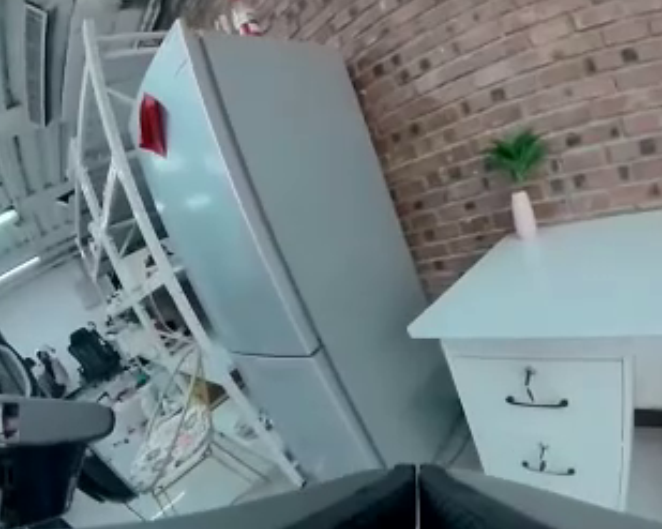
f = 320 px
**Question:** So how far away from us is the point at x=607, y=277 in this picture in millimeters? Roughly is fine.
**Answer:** 428

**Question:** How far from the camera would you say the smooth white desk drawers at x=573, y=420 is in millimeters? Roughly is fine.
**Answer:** 412

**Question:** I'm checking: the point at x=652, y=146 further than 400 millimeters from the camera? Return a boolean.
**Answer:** True

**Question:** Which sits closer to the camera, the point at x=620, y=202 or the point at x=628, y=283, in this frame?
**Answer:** point at x=628, y=283

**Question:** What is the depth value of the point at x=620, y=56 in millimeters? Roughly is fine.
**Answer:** 548

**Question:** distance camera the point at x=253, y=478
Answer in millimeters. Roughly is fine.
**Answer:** 1435

